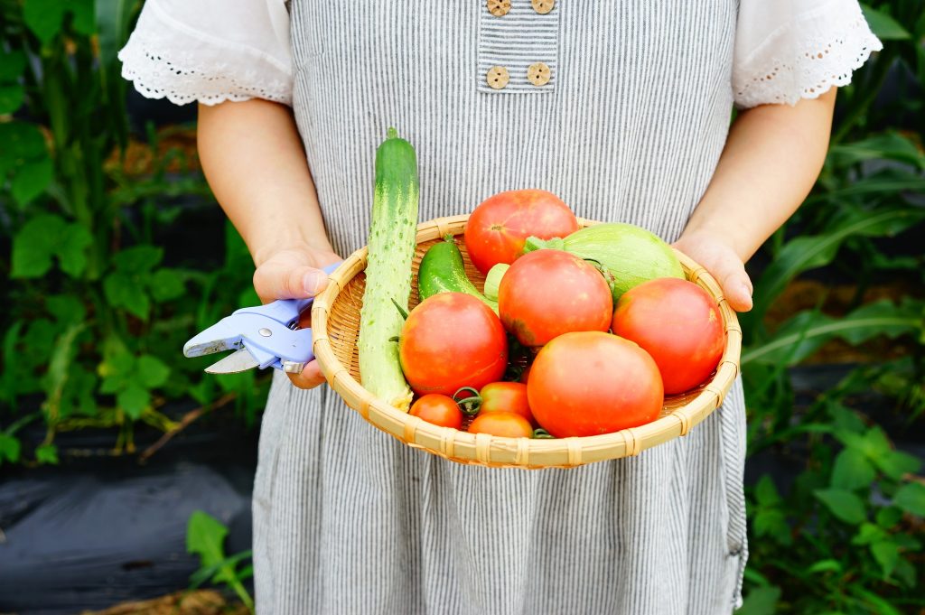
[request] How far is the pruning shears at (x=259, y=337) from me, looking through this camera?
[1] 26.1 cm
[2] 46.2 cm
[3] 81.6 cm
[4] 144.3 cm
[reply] 3
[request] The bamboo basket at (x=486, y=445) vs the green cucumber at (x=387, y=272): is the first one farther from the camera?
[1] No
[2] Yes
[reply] 1
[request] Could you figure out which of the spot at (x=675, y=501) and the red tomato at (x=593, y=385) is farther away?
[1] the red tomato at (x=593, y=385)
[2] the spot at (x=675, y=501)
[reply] 2
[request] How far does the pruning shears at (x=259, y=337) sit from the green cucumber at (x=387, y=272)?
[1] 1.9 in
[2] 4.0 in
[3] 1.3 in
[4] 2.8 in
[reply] 2
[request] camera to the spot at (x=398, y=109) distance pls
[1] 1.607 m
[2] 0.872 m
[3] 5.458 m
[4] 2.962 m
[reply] 2
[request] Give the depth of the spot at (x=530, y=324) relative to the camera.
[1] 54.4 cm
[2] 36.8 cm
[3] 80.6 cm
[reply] 3
